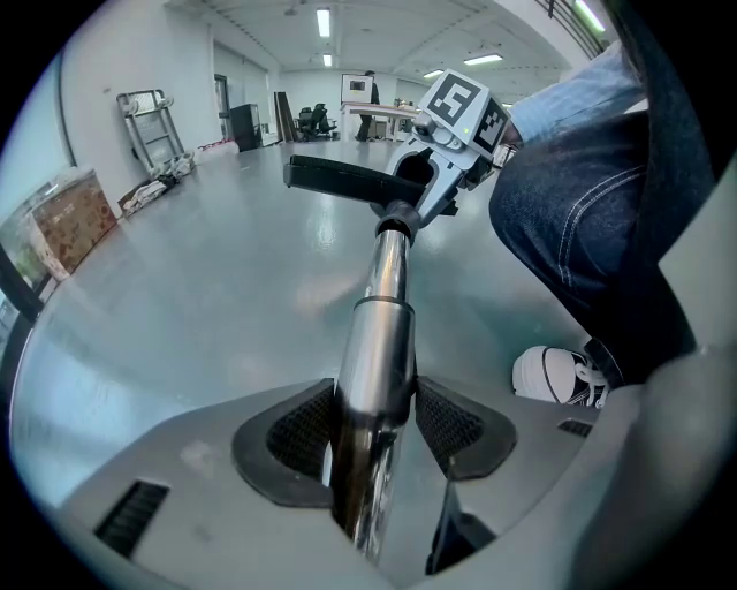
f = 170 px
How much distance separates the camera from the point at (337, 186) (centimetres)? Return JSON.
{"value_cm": 17}
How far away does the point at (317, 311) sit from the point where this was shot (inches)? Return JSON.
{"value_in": 8}
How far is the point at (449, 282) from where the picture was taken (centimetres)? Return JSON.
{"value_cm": 26}
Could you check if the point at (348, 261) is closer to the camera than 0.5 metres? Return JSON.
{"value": true}
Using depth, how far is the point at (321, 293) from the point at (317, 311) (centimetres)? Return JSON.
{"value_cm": 3}
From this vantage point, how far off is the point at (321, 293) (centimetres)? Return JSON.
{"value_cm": 22}
